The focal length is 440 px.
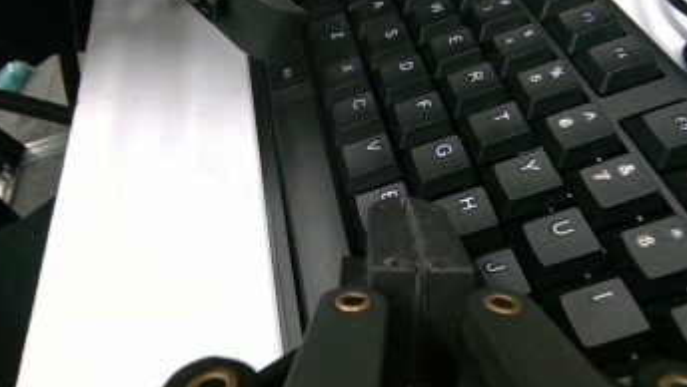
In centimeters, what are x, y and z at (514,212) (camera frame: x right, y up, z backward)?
(4.4, -0.5, -11.0)

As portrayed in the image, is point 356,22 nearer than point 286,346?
No

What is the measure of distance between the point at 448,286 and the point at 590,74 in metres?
0.10

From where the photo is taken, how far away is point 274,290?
0.13 meters

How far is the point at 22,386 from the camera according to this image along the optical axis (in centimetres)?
13.7

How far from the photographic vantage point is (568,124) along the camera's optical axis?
0.12 m

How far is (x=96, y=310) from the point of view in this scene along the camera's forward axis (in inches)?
5.72

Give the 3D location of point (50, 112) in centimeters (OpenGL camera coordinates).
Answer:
(-76.7, 21.2, -116.4)

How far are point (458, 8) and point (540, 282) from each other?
10.8cm

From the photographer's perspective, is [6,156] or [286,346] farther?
[6,156]

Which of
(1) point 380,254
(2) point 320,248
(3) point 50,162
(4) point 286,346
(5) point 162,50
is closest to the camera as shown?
(1) point 380,254

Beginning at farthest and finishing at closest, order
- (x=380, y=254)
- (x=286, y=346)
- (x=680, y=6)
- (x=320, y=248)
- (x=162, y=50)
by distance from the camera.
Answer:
(x=162, y=50) → (x=680, y=6) → (x=320, y=248) → (x=286, y=346) → (x=380, y=254)

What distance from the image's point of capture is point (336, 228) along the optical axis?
12.2 centimetres

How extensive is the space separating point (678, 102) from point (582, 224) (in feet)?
0.16

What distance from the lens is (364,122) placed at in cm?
13.9

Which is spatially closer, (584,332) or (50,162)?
(584,332)

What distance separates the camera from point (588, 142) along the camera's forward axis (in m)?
0.11

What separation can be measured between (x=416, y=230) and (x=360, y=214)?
4.3 centimetres

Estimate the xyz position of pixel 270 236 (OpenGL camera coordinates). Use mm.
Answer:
(-22, -13, -130)

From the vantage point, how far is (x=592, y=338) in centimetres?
8.9

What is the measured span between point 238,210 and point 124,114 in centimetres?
8.7

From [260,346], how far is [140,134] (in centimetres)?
11.3

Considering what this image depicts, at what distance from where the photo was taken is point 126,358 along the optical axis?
13.3 cm
